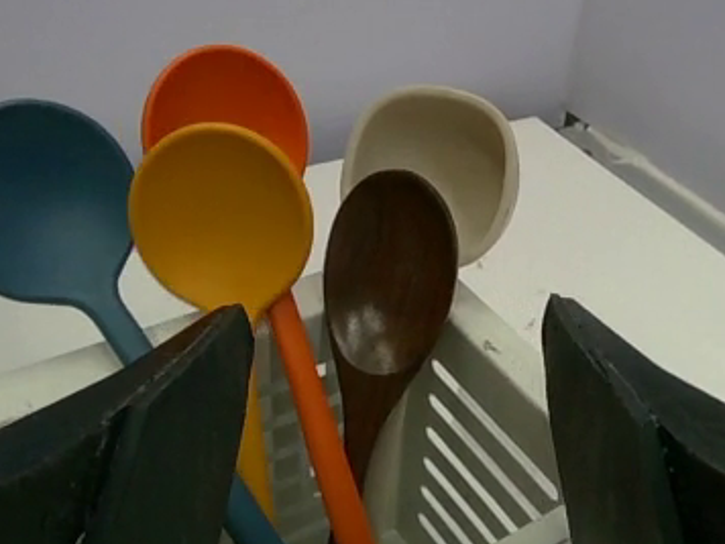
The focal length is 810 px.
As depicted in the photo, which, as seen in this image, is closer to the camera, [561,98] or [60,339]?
[60,339]

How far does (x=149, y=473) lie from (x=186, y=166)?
3.63 inches

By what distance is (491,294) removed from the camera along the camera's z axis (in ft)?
1.345

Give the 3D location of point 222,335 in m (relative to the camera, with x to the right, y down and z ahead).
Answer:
(-0.022, 0.010, 0.133)

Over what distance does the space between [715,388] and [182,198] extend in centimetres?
27.7

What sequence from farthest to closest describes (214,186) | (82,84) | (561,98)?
(561,98), (82,84), (214,186)

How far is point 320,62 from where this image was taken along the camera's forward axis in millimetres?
502

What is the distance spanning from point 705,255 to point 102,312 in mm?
358

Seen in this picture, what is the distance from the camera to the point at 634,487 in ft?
0.284

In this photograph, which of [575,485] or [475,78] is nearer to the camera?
[575,485]

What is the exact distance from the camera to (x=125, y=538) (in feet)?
0.303

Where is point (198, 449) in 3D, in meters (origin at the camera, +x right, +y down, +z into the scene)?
(-0.023, 0.025, 0.120)

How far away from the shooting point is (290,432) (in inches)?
8.13

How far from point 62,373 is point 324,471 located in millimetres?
62

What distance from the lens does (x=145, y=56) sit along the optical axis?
0.453m

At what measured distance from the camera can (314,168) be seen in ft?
1.646

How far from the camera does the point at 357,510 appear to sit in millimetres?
189

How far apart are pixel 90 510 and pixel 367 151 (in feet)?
0.456

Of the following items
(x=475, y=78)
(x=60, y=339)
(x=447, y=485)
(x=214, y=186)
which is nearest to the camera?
(x=214, y=186)

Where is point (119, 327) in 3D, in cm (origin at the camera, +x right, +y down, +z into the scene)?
(-5.3, 1.2, 18.1)

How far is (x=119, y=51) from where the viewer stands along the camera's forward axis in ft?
1.459

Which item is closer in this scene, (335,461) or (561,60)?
(335,461)

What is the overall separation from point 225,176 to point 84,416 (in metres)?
0.090
